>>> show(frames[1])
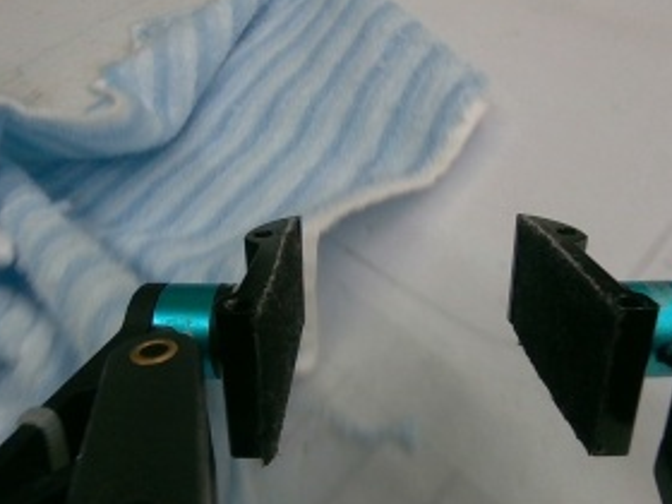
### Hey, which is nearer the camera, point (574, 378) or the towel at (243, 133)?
point (574, 378)

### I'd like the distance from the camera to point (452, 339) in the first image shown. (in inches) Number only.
5.9

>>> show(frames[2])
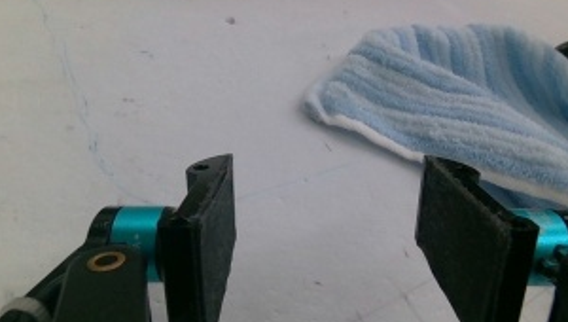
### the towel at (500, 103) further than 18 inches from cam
No.

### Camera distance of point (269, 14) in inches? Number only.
9.9

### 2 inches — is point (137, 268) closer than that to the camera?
No.

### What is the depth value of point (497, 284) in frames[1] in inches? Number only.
6.2

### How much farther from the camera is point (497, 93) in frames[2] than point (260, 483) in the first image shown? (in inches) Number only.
3.1

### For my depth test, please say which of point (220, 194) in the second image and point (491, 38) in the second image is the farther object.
point (491, 38) in the second image

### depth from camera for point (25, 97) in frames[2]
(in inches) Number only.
6.4

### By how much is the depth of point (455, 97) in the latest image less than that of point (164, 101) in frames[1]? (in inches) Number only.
1.2

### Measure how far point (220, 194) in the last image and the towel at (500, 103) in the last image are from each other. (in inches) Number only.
6.6

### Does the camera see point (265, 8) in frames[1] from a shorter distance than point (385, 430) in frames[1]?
No.

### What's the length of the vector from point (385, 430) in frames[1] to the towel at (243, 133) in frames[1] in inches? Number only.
5.5

